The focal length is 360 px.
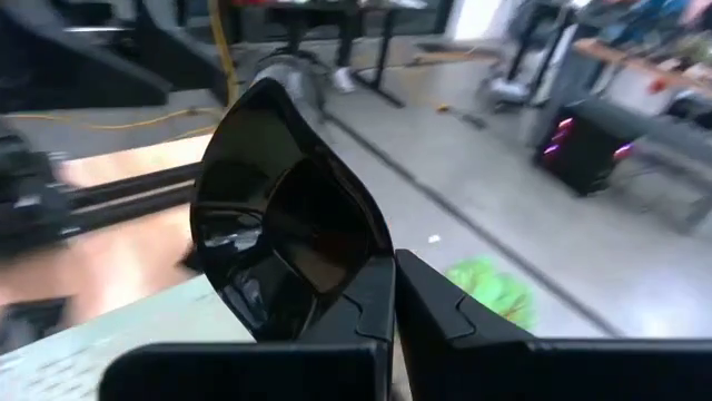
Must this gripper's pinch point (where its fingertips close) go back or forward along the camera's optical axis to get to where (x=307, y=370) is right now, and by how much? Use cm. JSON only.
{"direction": "back", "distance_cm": 7.4}

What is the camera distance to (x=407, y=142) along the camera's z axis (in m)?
2.691

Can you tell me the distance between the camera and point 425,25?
481.9 cm

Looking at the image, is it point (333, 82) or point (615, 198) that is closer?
point (615, 198)

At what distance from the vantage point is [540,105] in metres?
3.336

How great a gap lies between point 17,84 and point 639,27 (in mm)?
3400

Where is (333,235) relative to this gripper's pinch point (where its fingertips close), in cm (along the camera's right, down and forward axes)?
(-2.0, -0.8, 0.3)

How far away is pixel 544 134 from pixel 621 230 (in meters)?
0.859

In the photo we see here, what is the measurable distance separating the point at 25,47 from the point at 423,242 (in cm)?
179.3

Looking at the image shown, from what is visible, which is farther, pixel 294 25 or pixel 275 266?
pixel 294 25

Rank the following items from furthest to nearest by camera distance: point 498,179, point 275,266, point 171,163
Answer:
point 498,179 → point 171,163 → point 275,266

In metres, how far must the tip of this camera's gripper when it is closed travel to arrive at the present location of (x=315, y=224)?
0.028

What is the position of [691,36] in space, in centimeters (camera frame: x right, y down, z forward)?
(199.6, -99.9, 218.0)

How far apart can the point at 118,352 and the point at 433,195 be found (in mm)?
2054

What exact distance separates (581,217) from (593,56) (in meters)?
1.265

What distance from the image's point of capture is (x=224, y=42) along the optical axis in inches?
89.99

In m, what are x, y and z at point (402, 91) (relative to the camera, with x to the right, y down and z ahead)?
(0.372, -1.036, 3.443)

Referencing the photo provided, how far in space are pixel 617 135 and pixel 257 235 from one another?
8.943ft

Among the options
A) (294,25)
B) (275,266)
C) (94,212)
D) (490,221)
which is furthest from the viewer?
(294,25)

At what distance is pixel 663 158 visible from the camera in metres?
2.506

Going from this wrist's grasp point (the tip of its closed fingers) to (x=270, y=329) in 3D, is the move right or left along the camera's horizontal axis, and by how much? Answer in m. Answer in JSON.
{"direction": "left", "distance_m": 0.046}

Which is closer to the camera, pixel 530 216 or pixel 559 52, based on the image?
pixel 530 216

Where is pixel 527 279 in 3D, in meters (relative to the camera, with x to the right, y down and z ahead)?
(0.816, 0.388, 1.781)

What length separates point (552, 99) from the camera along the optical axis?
2.720m

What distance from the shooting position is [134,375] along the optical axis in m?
0.036

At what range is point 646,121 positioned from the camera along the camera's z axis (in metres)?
2.352

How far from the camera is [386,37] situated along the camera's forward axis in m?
3.093
